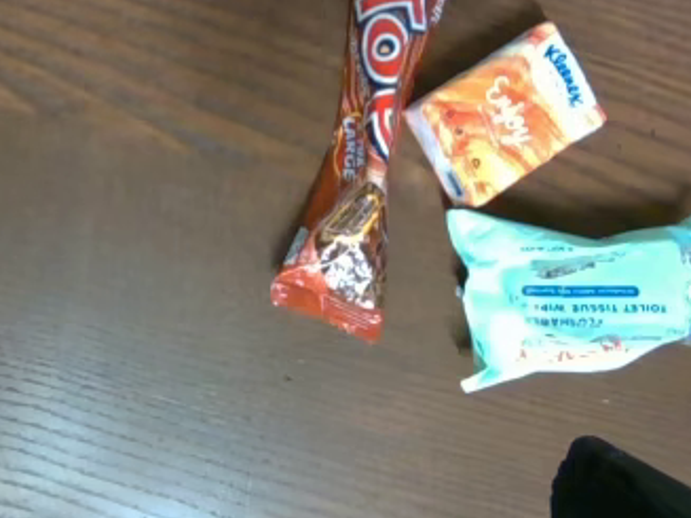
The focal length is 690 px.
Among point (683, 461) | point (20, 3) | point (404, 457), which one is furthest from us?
point (683, 461)

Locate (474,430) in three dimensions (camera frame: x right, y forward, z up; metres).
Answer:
(0.060, 0.349, -0.082)

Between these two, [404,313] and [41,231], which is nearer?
[41,231]

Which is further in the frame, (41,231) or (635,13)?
(635,13)

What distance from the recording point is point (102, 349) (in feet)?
1.01

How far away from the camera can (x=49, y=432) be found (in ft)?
1.00

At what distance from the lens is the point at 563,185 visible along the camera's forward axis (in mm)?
352

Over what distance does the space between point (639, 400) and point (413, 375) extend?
0.11 m

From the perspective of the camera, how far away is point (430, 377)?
34.3cm

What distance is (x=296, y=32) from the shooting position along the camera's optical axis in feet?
1.05

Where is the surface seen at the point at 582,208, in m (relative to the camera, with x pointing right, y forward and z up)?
(0.112, 0.354, 0.025)

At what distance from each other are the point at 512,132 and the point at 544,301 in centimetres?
7.4

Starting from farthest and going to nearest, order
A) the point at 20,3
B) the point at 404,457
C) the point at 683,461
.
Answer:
1. the point at 683,461
2. the point at 404,457
3. the point at 20,3

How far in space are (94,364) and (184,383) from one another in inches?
1.71

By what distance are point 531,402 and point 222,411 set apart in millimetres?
149

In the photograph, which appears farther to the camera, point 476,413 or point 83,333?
point 476,413

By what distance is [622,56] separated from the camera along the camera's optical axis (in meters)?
0.35

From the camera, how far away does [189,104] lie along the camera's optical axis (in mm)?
311

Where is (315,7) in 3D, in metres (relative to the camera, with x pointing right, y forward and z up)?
(-0.014, 0.321, 0.118)

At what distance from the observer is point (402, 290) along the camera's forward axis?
0.34m

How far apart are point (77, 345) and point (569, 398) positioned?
23.8 centimetres

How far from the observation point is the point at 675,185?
364 millimetres

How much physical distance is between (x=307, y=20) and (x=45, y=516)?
26.4 centimetres
